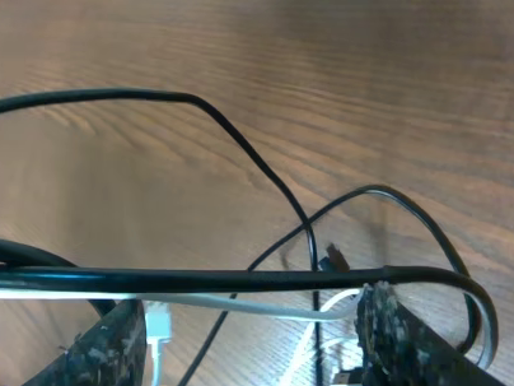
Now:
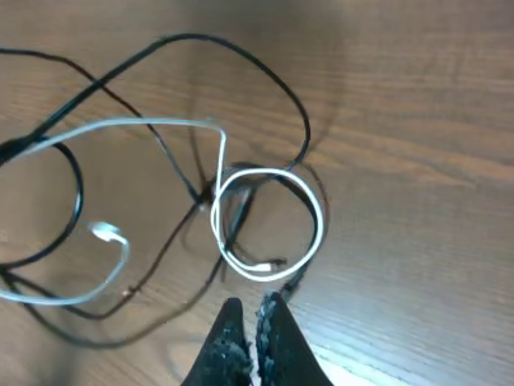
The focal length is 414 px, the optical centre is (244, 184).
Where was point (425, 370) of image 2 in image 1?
out of view
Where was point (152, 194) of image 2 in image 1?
[146, 214]
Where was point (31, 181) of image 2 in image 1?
[36, 179]
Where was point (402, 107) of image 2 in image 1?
[436, 154]
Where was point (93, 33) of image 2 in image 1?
[102, 23]
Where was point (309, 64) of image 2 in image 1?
[327, 84]
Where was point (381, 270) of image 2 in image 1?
hidden
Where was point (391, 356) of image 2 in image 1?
out of view
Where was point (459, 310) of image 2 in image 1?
out of view
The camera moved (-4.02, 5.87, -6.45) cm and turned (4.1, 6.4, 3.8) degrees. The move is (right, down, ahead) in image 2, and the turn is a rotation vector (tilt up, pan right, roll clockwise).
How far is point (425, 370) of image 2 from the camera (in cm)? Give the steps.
Match in image 1: out of view, so can't triangulate
Depth by eye ≈ 31.5 cm
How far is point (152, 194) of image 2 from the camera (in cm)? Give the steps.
Match in image 1: (146, 214)
Lens distortion: small
Corrected for the turn = (146, 214) rotated by (-4.1, -6.4, -3.8) degrees = (98, 254)
Disparity in y = 254 - 194 = 60 px
Pixels from centre = 254 - 184 = 70 px
Depth = (focal length * move down - pixels from centre * move ahead) / disparity = (414 * 5.87 - 70 * (-6.45)) / 60 = (2430.18 - (-451.5)) / 60 = 2881.68 / 60 = 48.0 cm
